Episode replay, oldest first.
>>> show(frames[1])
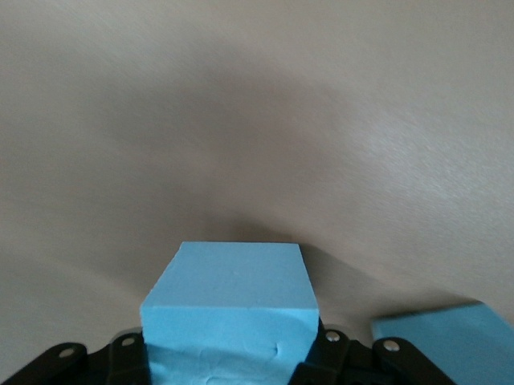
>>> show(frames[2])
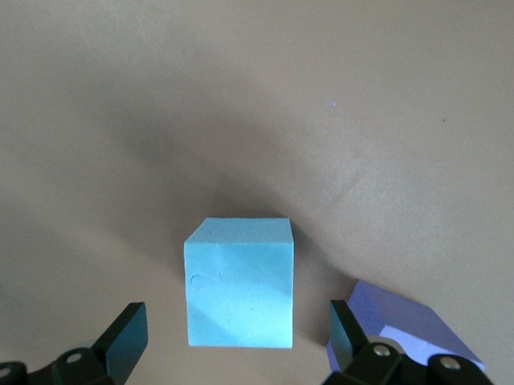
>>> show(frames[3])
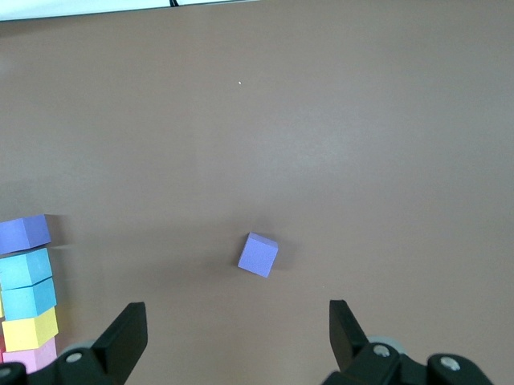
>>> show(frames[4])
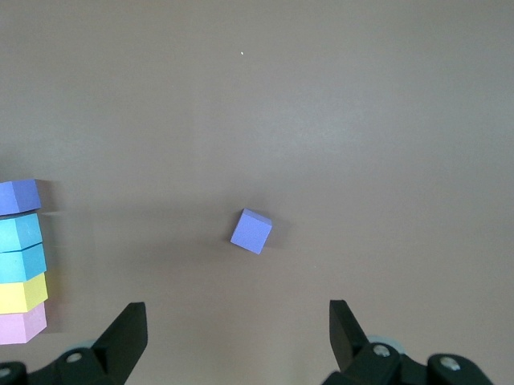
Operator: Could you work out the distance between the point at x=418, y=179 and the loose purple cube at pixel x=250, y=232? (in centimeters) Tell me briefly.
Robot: Just about 35.3 centimeters.
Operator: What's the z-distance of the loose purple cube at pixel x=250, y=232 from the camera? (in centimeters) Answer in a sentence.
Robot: I'd say 58.1 centimeters.
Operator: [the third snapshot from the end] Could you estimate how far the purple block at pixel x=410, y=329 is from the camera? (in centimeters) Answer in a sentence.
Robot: The purple block at pixel x=410, y=329 sits about 17.8 centimeters away.
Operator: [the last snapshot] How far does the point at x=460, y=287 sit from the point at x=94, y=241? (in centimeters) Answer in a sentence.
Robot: It's about 77.5 centimeters.
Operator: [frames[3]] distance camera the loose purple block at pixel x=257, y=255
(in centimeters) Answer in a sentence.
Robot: The loose purple block at pixel x=257, y=255 sits about 58.6 centimeters away.
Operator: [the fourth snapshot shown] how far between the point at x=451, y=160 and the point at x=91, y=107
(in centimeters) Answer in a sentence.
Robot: It comes to 72.4 centimeters.
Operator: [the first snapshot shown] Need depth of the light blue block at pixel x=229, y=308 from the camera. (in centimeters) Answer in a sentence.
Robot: It's 10.5 centimeters away.
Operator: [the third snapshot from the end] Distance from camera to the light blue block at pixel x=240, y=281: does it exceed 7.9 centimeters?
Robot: Yes.
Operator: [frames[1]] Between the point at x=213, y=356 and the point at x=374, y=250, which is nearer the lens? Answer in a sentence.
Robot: The point at x=213, y=356 is in front.
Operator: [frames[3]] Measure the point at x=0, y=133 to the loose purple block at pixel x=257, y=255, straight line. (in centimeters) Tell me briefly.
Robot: Roughly 58.4 centimeters in a straight line.
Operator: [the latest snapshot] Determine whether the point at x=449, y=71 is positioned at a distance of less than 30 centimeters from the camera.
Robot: No.
